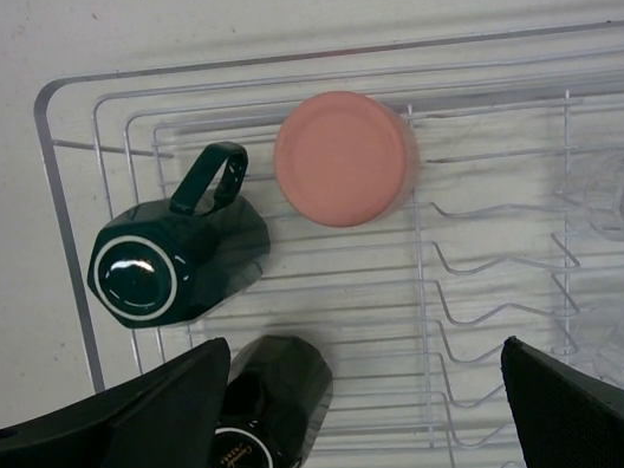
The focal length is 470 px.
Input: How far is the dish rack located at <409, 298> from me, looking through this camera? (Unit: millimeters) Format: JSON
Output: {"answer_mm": 381}
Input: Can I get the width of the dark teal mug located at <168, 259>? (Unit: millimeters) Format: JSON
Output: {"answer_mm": 69}
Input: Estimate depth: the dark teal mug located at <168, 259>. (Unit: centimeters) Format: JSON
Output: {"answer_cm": 24.1}
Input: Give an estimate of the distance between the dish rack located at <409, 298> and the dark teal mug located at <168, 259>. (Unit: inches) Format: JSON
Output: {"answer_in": 7.8}
